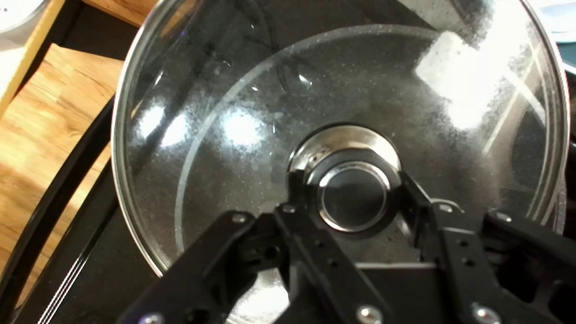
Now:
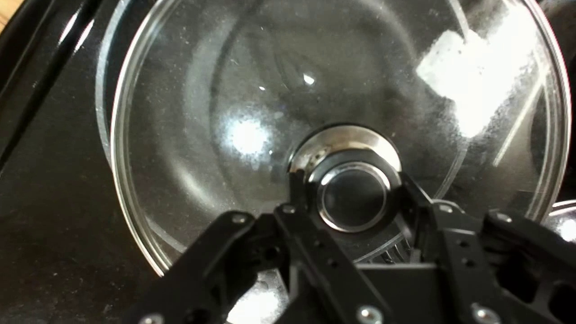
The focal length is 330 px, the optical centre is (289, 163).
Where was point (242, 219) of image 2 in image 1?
on the gripper
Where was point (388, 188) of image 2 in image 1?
moved
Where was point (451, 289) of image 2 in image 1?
on the gripper
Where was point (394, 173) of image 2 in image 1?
moved
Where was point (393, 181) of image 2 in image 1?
moved
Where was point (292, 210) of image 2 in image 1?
on the gripper
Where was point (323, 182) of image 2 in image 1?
moved
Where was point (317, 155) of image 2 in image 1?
moved
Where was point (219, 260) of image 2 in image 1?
on the gripper
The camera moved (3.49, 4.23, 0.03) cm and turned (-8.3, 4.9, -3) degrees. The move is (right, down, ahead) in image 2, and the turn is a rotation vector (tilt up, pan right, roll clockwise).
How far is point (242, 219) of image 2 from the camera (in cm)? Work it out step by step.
Match in image 1: it moves with the camera, so can't triangulate
Estimated depth: about 11.8 cm
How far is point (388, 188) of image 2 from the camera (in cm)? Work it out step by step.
Match in image 1: it moved, so can't triangulate
Estimated depth: about 15.0 cm
